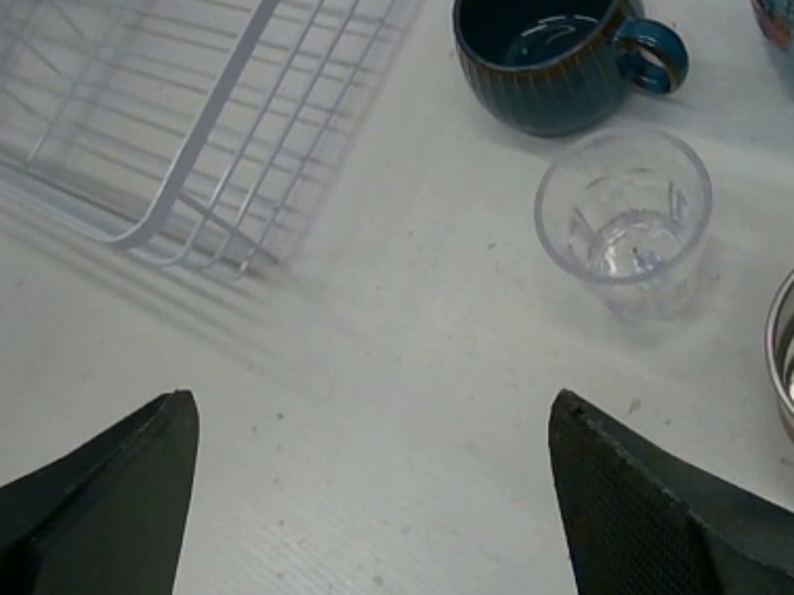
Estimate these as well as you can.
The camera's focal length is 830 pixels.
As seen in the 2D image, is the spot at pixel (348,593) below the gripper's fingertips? Yes
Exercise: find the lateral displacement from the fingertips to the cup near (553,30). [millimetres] Right by 88 millimetres
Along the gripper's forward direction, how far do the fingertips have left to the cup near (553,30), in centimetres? 27.6 centimetres
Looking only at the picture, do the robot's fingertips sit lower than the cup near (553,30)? Yes
